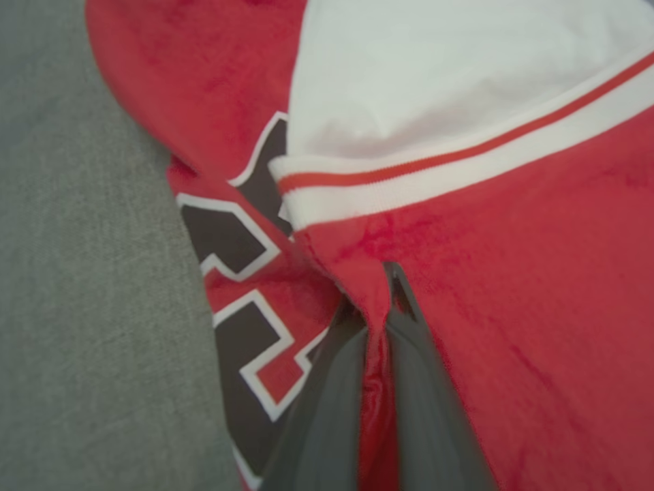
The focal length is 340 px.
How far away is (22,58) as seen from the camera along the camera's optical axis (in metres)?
0.16

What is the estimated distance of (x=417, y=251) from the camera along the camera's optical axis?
89 millimetres

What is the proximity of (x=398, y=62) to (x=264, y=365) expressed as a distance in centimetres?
9.3

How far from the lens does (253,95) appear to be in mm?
116

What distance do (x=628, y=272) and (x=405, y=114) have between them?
0.241 feet

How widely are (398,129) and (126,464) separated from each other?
11.4cm

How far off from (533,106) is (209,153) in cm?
10.1

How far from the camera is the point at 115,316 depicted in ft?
0.34

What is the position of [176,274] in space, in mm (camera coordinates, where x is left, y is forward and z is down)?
(45, 107, 9)

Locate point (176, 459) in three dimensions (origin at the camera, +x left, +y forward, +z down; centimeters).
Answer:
(3.8, 8.9, 5.5)

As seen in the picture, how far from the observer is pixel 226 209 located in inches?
3.78

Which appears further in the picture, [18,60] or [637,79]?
[18,60]

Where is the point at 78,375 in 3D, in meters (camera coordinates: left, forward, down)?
(0.071, 0.101, 0.037)

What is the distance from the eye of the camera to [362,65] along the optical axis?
98 mm

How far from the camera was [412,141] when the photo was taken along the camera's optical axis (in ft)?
0.31

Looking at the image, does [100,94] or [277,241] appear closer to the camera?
[277,241]

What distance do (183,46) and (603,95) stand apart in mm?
144

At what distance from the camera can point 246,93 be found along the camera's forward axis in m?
0.12

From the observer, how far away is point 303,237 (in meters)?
0.09

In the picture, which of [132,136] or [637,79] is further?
[132,136]

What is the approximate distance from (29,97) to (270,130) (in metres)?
0.12
